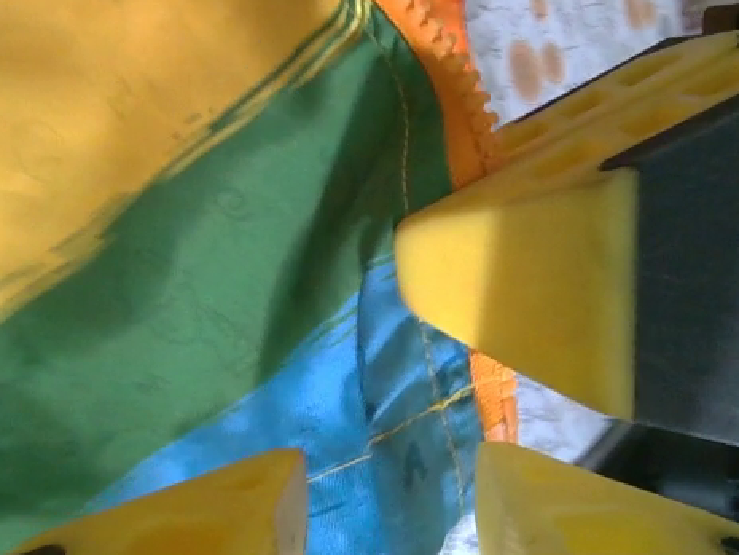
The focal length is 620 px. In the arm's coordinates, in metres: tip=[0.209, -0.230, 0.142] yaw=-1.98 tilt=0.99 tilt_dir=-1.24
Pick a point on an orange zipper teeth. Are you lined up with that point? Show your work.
Orange zipper teeth: pixel (451, 72)
Spot straight below the gripper: (61, 413)
Error right in the image: about 0.007 m
Error up in the image: about 0.064 m
Image right, in the arm's axes = (cos(yaw), sin(yaw)) = (cos(-1.98), sin(-1.98)) = (-0.398, -0.917)
Image up, in the arm's axes = (-sin(yaw), cos(yaw)) = (0.917, -0.398)
Move = error right * image right + error up * image up = 0.007 * (-0.398, -0.917) + 0.064 * (0.917, -0.398) = (0.056, -0.032) m
Goal = tip + move = (0.209, -0.230) + (0.056, -0.032) = (0.265, -0.262) m
Distance to move = sqrt(0.056^2 + (-0.032)^2) = 0.064 m
Lined up (within 0.02 m)? 0.064 >= 0.02, so no
